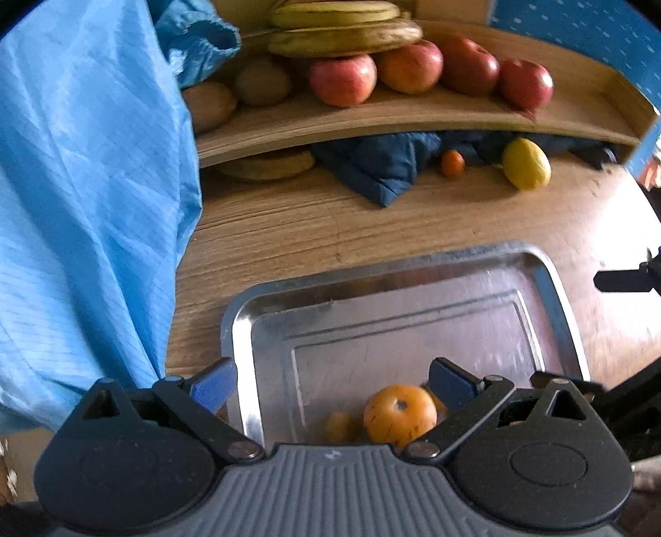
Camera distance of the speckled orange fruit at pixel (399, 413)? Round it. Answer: 7 inches
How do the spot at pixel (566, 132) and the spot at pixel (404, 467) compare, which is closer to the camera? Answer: The spot at pixel (404, 467)
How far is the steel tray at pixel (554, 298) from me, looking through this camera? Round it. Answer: 9 inches
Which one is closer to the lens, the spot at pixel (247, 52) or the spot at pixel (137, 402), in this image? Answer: The spot at pixel (137, 402)
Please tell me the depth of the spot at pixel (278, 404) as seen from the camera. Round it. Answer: 9 inches
